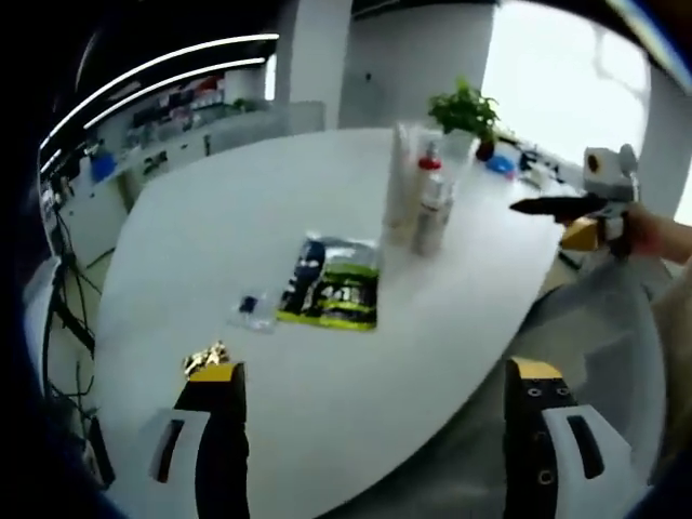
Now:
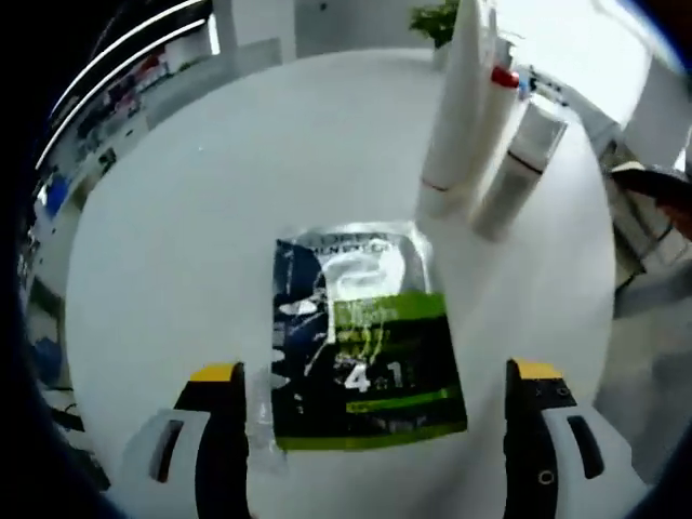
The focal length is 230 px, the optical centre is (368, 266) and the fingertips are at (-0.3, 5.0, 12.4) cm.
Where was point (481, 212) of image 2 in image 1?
[414, 238]
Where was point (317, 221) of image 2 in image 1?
[330, 233]
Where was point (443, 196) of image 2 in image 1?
[394, 229]
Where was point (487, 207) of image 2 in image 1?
[415, 235]
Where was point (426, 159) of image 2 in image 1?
[386, 209]
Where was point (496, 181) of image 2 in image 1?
[417, 218]
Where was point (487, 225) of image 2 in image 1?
[417, 246]
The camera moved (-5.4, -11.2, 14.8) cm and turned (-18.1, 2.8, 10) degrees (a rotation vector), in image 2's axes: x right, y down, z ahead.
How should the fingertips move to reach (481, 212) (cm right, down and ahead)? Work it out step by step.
Same point in image 1: (414, 238)
Lens distortion: too large to triangulate
Depth ≈ 16.4 cm
Right of the camera ≈ 9.0 cm
Down from the camera ≈ -4.3 cm
Offset = (right, down, depth) - fingertips = (9.0, -4.3, 16.4) - (-0.3, 5.0, 12.4) = (9.3, -9.3, 4.0) cm
If I closed now, would that point be between the fingertips? no
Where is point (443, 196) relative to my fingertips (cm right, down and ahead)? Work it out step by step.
Same point in image 1: (394, 229)
Lens distortion: too large to triangulate
Depth ≈ 16.4 cm
Right of the camera ≈ 5.8 cm
Down from the camera ≈ -5.3 cm
Offset = (right, down, depth) - fingertips = (5.8, -5.3, 16.4) - (-0.3, 5.0, 12.4) = (6.1, -10.3, 4.0) cm
If I closed now, would that point be between the fingertips? no
